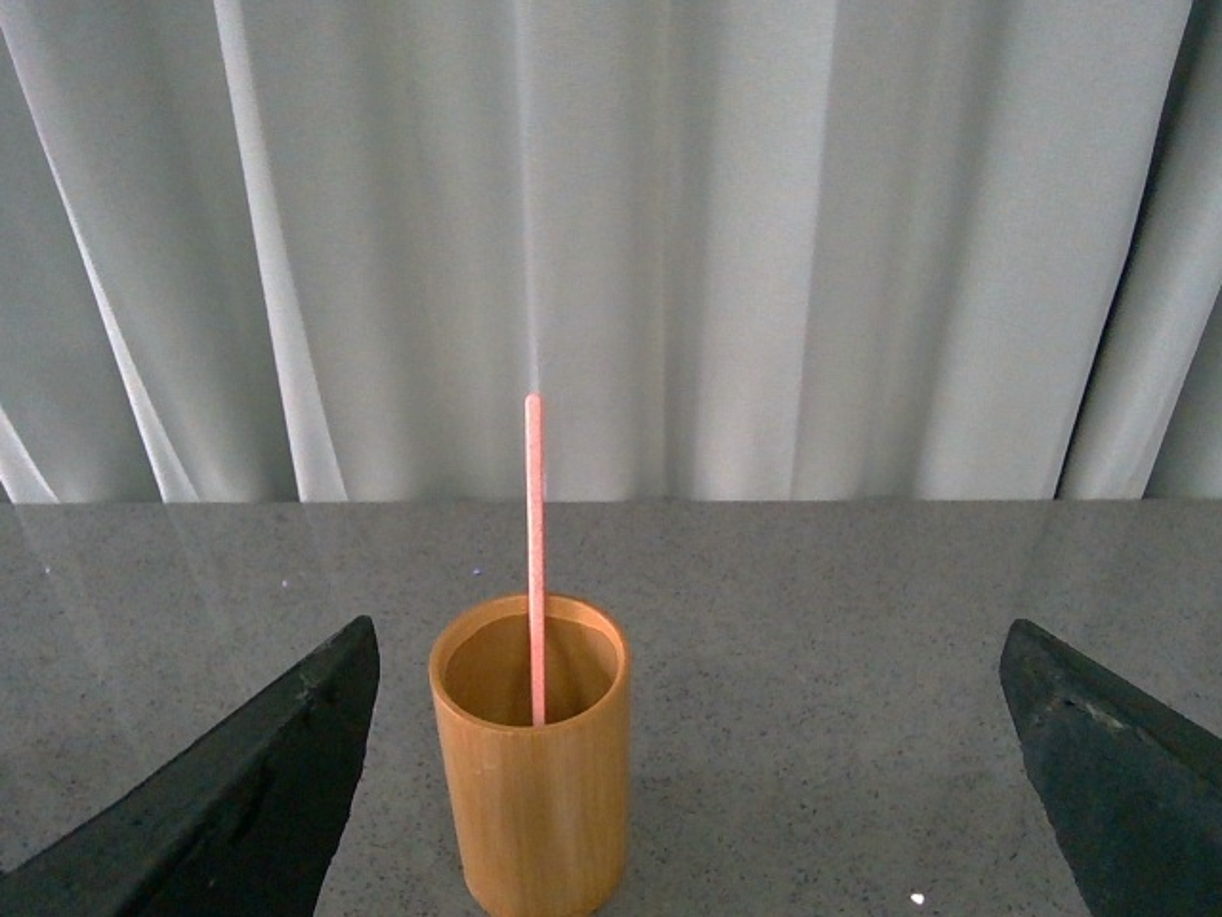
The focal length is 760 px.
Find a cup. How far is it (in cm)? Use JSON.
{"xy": [537, 791], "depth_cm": 29.3}
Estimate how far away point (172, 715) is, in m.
0.455
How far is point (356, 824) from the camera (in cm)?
39.0
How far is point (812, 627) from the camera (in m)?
0.517
